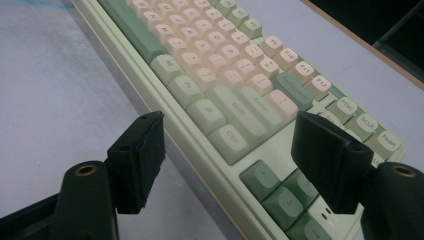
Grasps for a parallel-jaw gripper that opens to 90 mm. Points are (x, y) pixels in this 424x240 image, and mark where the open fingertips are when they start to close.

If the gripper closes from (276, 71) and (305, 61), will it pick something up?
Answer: Yes

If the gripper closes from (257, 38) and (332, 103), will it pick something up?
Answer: No

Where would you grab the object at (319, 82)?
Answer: [[278, 67], [299, 60]]

